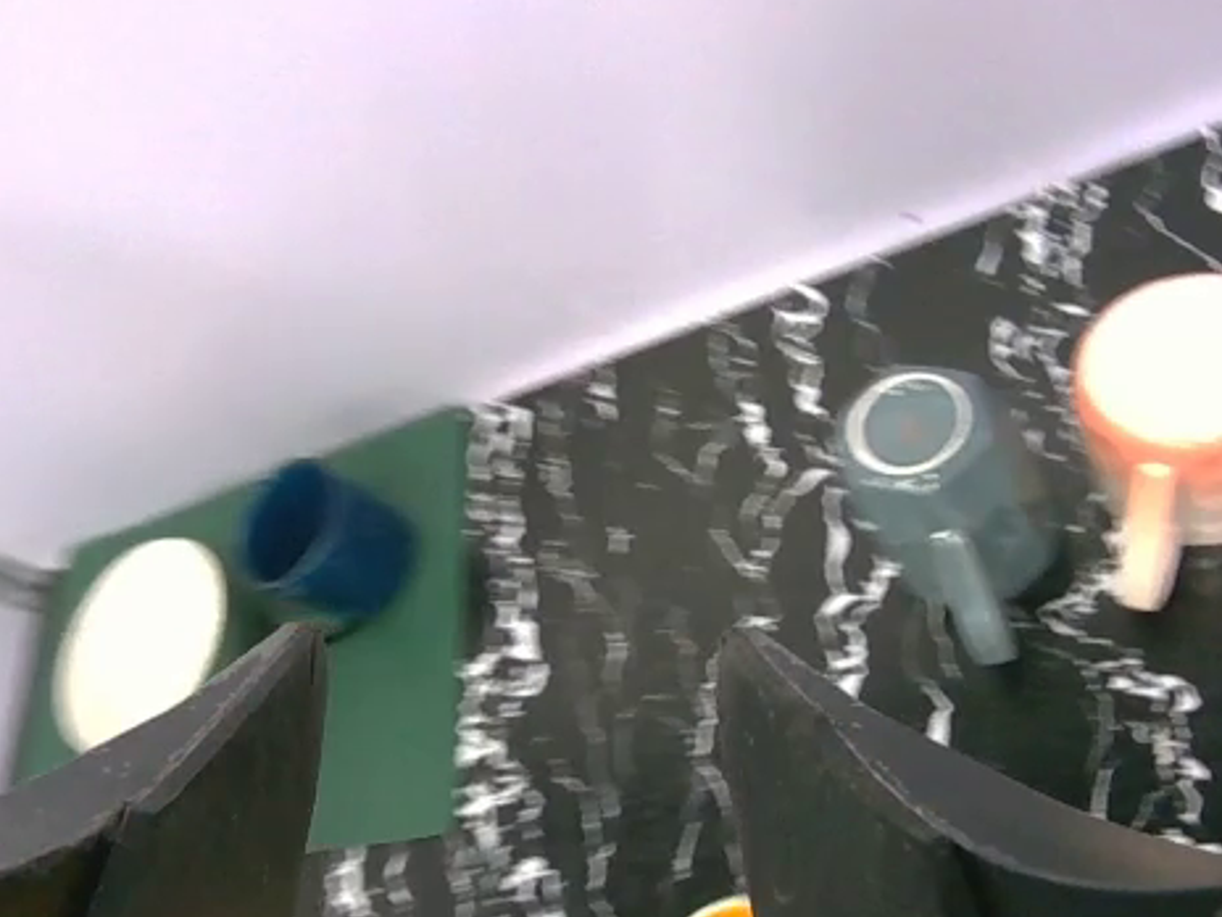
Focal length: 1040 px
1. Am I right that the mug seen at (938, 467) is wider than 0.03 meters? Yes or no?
yes
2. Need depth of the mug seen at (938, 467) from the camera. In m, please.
0.406 meters.
